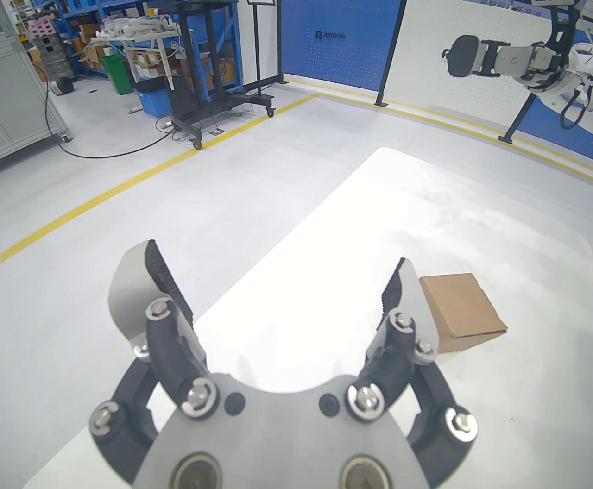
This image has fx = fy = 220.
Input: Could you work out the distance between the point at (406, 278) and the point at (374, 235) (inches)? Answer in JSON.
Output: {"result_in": 14.3}
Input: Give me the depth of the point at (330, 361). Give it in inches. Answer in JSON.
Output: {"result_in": 11.4}
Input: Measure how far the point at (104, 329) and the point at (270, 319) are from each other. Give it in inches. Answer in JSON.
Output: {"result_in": 38.1}
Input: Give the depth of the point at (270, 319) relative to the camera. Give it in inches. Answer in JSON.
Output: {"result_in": 12.7}
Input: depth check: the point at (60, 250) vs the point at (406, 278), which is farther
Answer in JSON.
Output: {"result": "point at (60, 250)"}
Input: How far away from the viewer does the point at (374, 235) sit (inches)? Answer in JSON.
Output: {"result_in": 17.4}
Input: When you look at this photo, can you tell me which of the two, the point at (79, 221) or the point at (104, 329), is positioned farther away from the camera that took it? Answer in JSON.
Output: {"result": "point at (79, 221)"}
